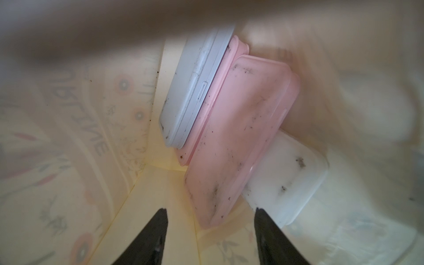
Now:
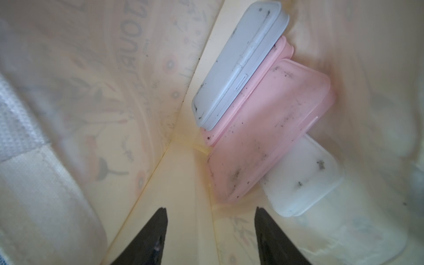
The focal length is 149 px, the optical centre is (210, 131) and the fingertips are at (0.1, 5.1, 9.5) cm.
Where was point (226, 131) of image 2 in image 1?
[198, 144]
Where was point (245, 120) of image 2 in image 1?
[215, 128]
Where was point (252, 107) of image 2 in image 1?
[219, 113]
